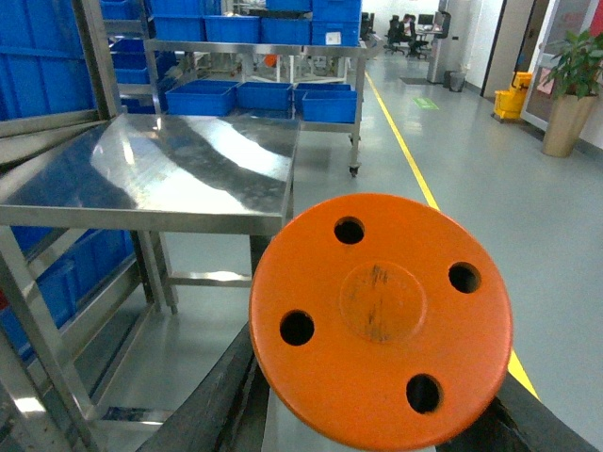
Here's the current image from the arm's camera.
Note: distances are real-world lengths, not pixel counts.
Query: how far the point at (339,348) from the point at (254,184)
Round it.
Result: about 68 cm
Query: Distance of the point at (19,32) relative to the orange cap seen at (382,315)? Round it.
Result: about 113 cm
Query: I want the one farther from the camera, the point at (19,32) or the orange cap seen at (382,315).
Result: the point at (19,32)
